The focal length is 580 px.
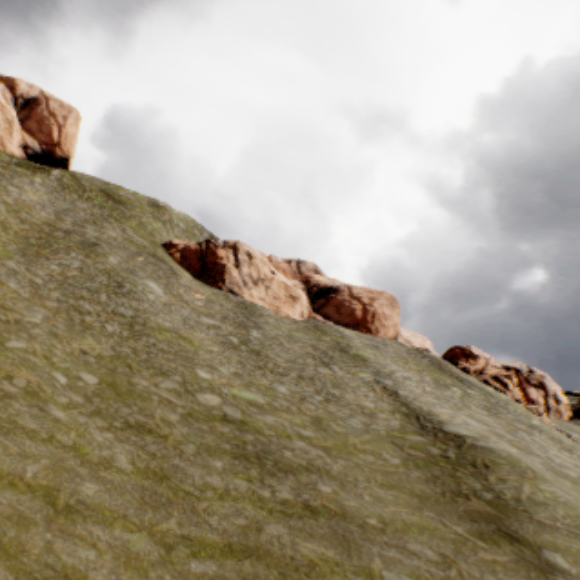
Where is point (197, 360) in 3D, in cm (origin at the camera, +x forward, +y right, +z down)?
(3132, -518, 396)

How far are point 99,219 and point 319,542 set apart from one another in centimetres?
5159

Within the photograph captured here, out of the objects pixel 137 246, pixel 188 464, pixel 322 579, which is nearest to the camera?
pixel 322 579

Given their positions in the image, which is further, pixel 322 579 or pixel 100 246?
pixel 100 246

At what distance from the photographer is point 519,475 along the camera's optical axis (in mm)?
25636

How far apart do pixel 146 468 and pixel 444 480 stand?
1262 cm

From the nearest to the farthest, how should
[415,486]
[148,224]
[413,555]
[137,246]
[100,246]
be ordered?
[413,555] → [415,486] → [100,246] → [137,246] → [148,224]

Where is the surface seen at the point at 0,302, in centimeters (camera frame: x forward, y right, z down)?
(2737, -1452, 64)

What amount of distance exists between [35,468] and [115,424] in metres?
5.26

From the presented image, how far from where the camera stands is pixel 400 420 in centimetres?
3123

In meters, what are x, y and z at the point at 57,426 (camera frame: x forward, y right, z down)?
(18.62, -7.99, 4.69)

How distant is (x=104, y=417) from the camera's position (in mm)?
20892

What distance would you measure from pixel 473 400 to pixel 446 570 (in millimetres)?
26909

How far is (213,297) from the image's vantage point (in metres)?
49.9

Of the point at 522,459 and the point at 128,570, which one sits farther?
the point at 522,459

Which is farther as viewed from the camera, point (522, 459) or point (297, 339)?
point (297, 339)

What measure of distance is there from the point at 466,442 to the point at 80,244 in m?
32.5

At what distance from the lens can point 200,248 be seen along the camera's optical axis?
60.0m

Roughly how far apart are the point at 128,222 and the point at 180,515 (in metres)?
53.5

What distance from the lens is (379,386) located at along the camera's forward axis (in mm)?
37071

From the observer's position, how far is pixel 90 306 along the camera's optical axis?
3284 cm

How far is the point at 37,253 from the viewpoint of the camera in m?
38.7

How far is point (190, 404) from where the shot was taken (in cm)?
2513
